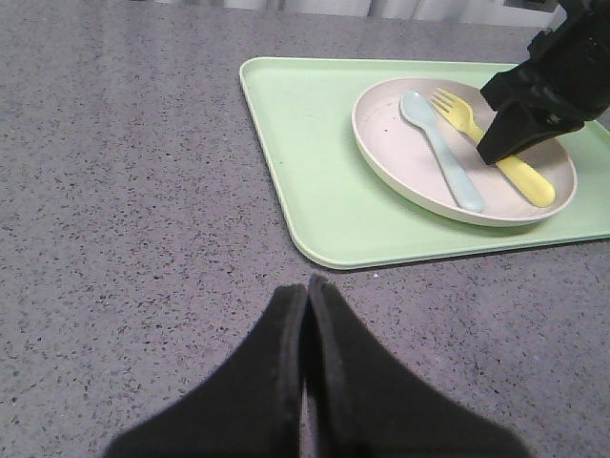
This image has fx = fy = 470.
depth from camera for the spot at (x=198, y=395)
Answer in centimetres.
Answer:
Roughly 7.2 centimetres.
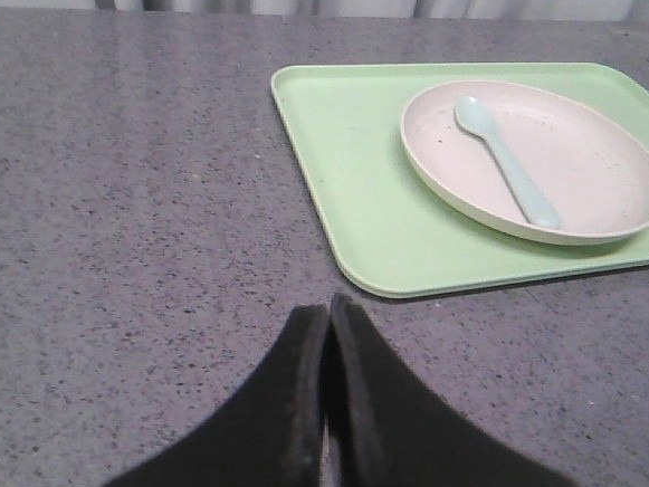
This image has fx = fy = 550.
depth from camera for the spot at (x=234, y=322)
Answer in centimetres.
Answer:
Roughly 30.2 centimetres.
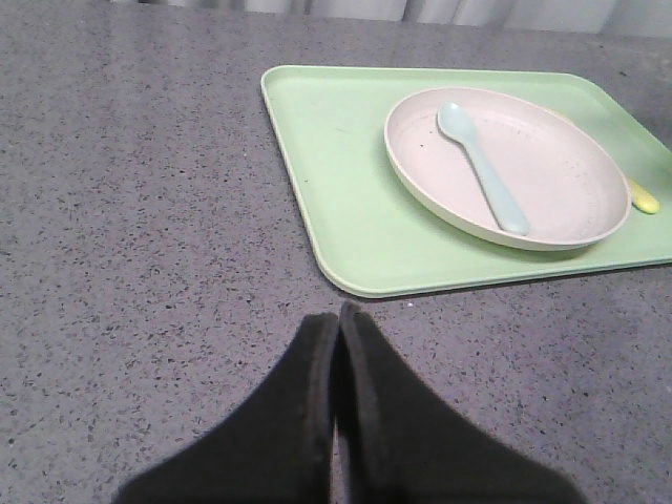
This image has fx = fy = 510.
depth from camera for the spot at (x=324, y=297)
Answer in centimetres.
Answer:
Roughly 31.6 centimetres.
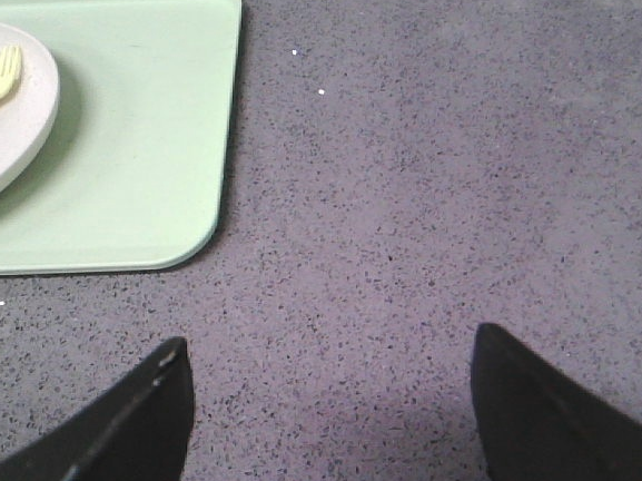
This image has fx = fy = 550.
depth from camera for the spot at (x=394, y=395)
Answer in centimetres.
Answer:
Roughly 26.8 centimetres.
